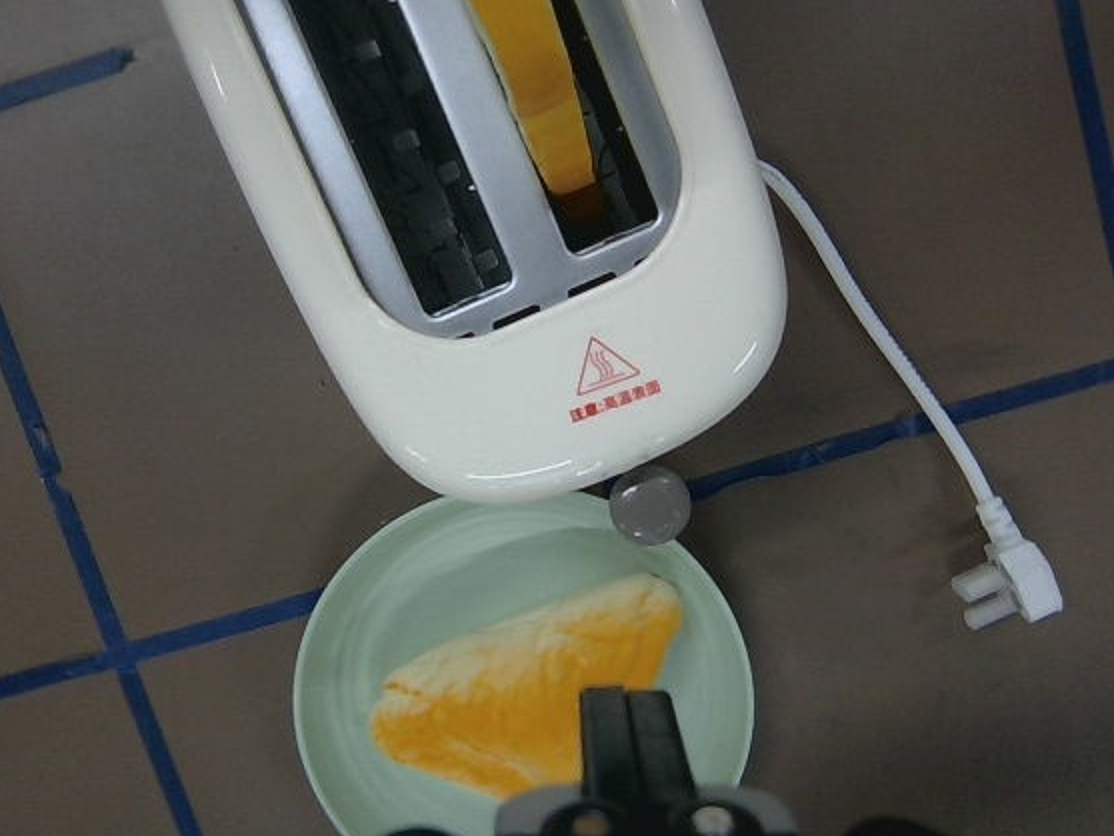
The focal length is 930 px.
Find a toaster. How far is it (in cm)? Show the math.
Location: (513, 333)
Edge pixels: (274, 257), (719, 52)
Apparent size = √((719 - 274)² + (257 - 52)²) = 490 px
Actual size ≈ 12.8 cm
Distance = focal length · actual size / apparent size = 930 · 12.8 / 490 = 24.3 cm
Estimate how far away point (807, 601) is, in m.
0.419
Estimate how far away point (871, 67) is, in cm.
39.0
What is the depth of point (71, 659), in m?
0.423
